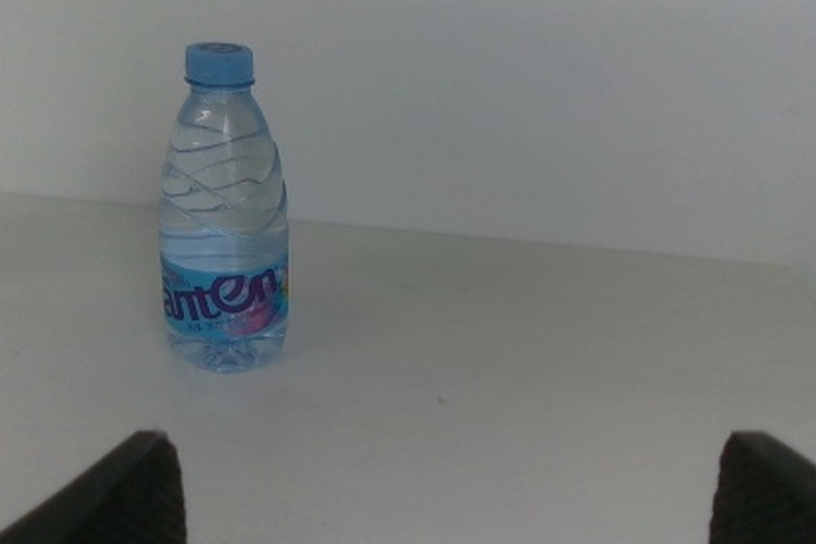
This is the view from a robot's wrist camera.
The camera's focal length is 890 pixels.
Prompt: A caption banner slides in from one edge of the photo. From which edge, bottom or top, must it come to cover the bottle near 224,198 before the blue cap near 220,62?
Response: Bottom.

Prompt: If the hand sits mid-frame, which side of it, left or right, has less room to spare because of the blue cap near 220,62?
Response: Left.

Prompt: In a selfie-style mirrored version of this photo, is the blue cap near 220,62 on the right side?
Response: Yes.

